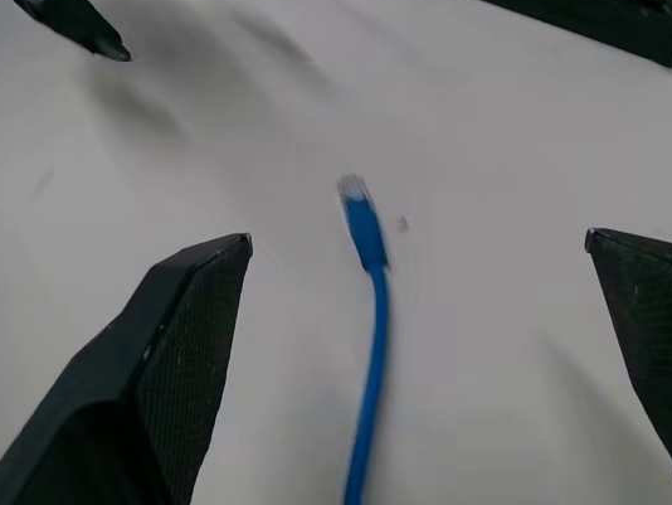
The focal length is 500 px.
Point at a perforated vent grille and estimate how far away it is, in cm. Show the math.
Location: (179, 392)
Edge pixels: (160, 469), (211, 261)
Size in the image = sqrt((211 - 160)^2 + (469 - 261)^2) = 214 px
Real size: about 3.1 cm
Distance = focal length * real size / size in the image = 500 * 3.1 / 214 = 7.2 cm
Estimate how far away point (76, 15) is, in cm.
18.5
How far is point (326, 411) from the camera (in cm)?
14.6
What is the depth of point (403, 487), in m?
0.13
